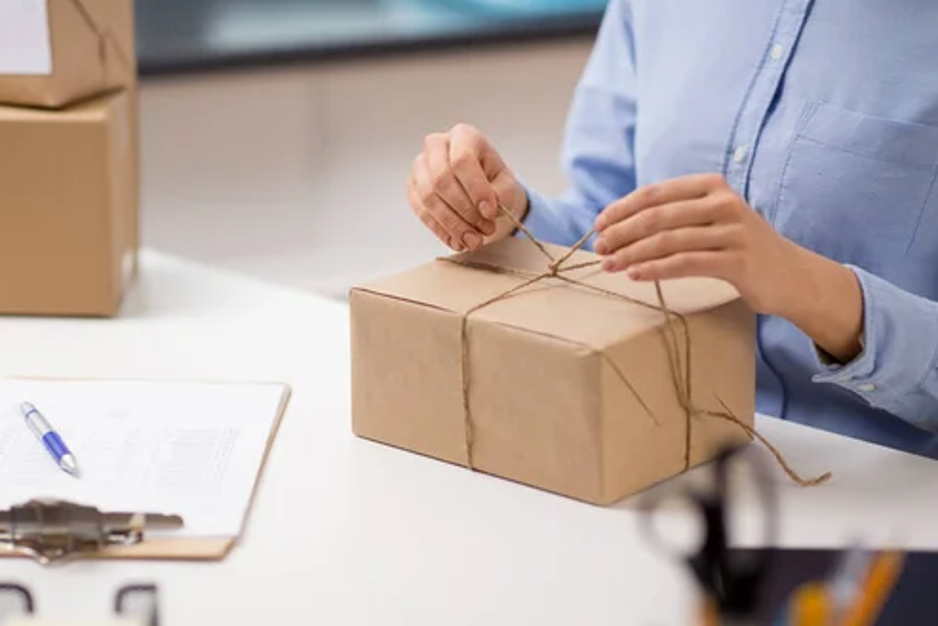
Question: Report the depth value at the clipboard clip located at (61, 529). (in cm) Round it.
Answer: 166 cm

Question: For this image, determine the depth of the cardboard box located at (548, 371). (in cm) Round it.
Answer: 168 cm

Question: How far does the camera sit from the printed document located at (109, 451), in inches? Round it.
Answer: 71 in

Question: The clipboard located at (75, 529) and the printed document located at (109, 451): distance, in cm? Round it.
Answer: 15 cm

